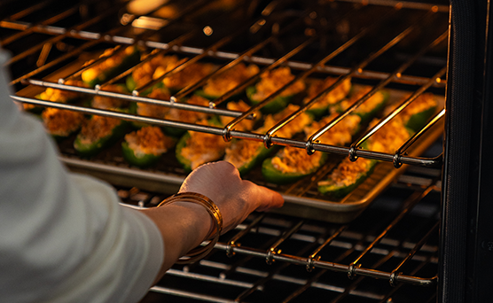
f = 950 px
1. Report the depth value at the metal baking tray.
1147 millimeters.
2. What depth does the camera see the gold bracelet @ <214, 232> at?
927 millimeters.
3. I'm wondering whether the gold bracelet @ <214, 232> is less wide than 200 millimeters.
Yes.
